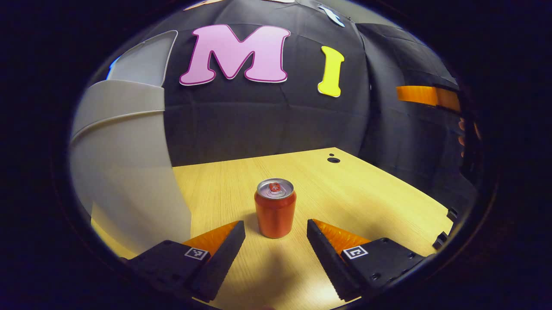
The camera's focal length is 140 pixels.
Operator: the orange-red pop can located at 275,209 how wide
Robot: Approximately 6.1 centimetres.
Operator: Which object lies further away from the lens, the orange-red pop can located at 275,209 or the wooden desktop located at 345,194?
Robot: The wooden desktop.
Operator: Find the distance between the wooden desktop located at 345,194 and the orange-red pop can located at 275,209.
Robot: Approximately 26.8 centimetres.
